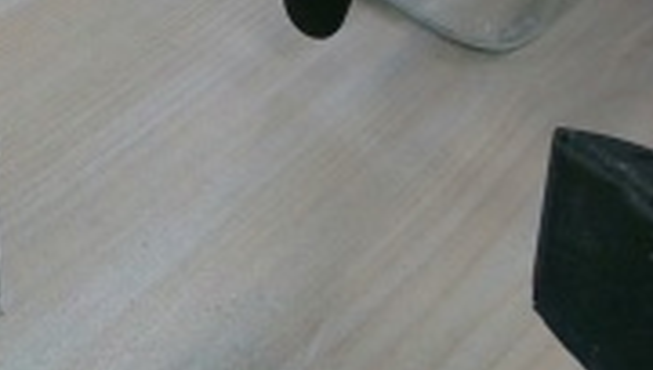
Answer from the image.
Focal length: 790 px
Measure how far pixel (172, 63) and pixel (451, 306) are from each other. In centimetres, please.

8.4

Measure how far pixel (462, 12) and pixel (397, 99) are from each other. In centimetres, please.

2.9

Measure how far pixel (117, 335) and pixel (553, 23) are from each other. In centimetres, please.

13.7

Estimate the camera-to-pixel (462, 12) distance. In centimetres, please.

20.1

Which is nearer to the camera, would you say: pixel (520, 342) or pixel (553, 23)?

pixel (520, 342)

